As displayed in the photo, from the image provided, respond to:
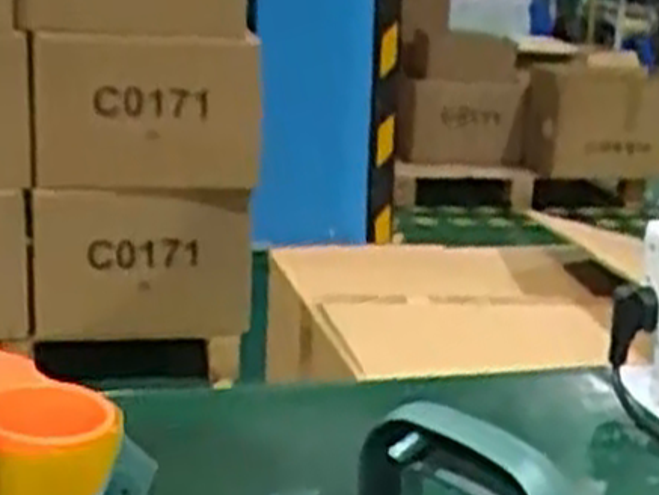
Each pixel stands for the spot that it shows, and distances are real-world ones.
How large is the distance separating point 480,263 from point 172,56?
1.383 metres

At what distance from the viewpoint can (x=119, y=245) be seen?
2.622 m

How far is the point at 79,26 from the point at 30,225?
470 millimetres

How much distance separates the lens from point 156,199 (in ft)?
8.872

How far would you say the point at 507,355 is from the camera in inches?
44.09

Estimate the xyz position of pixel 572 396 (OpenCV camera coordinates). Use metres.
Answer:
(0.187, 0.114, 0.913)

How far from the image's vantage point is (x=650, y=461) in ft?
2.641

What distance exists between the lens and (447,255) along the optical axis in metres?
1.350

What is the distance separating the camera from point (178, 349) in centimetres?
269.6

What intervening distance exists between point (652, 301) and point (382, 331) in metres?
0.332

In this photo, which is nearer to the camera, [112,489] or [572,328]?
[112,489]

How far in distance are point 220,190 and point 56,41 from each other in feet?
1.613

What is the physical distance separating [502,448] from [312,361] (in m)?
0.819

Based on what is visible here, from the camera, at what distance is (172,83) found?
2.627 meters

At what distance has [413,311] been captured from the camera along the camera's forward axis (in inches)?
44.74

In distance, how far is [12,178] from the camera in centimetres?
263.2

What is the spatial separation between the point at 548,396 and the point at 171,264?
6.164ft

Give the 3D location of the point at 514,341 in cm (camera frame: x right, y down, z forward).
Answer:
(17.3, 8.8, 111.2)

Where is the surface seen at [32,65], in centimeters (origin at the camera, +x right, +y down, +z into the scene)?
(-67.4, -41.3, 275.5)
